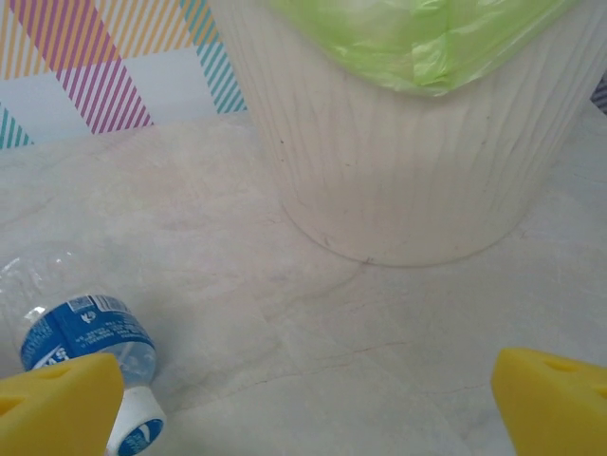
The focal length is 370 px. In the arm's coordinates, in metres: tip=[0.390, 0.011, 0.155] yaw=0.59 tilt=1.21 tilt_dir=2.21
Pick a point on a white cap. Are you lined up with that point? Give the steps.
White cap: at (142, 418)
Spot straight below the gripper: below the image
Gap right in the image ≈ -0.100 m
Gap up in the image ≈ 0.021 m
Image right, in the arm's axes = (cos(yaw), sin(yaw)) = (cos(0.59), sin(0.59)) = (0.831, 0.556)
Image up, in the arm's axes = (-sin(yaw), cos(yaw)) = (-0.556, 0.831)
Move = gap right * image right + gap up * image up = -0.100 * (0.831, 0.556) + 0.021 * (-0.556, 0.831) = (-0.095, -0.038) m
New position = tip + move = (0.390, 0.011) + (-0.095, -0.038) = (0.295, -0.027) m
Length of the move = sqrt((-0.095)^2 + (-0.038)^2) = 0.102 m
Lined up (within 0.02 m)? 0.102 >= 0.02, so no
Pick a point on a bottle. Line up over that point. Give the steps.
Bottle: at (62, 313)
Spot straight below the gripper: below the image
Gap right in the image ≈ -0.155 m
Gap up in the image ≈ 0.075 m
Image right, in the arm's axes = (cos(yaw), sin(yaw)) = (cos(0.59), sin(0.59)) = (0.831, 0.556)
Image up, in the arm's axes = (-sin(yaw), cos(yaw)) = (-0.556, 0.831)
Move = gap right * image right + gap up * image up = -0.155 * (0.831, 0.556) + 0.075 * (-0.556, 0.831) = (-0.171, -0.024) m
New position = tip + move = (0.390, 0.011) + (-0.171, -0.024) = (0.219, -0.013) m
Length of the move = sqrt((-0.171)^2 + (-0.024)^2) = 0.173 m
Lined up to begin with (within 0.02 m)? 0.173 >= 0.02, so no
